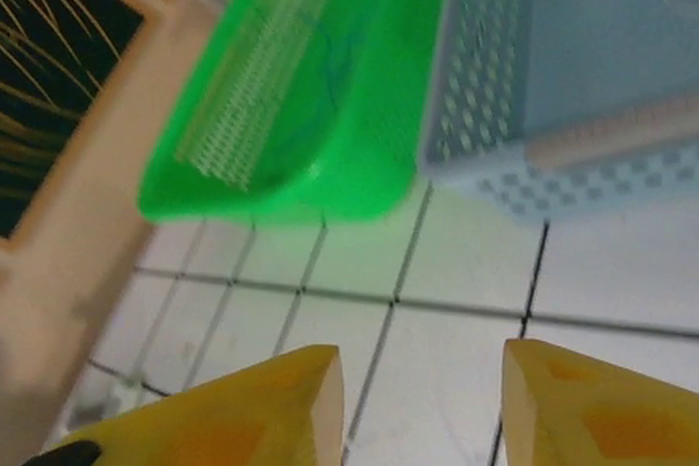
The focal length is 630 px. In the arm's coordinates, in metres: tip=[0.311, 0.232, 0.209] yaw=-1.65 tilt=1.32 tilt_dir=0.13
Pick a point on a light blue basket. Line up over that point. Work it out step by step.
Light blue basket: pixel (647, 138)
Spot straight below the gripper: below the image
Offset right in the image ~ 0.017 m
Offset up in the image ~ 0.131 m
Image right, in the arm's axes = (cos(yaw), sin(yaw)) = (cos(-1.65), sin(-1.65)) = (-0.079, -0.997)
Image up, in the arm's axes = (-sin(yaw), cos(yaw)) = (0.997, -0.079)
Move = offset right * image right + offset up * image up = 0.017 * (-0.079, -0.997) + 0.131 * (0.997, -0.079) = (0.129, -0.027) m
Goal = tip + move = (0.311, 0.232) + (0.129, -0.027) = (0.440, 0.205) m
Distance to move = sqrt(0.129**2 + (-0.027)**2) = 0.132 m
Lined up to begin with (within 0.02 m)? 0.132 >= 0.02, so no
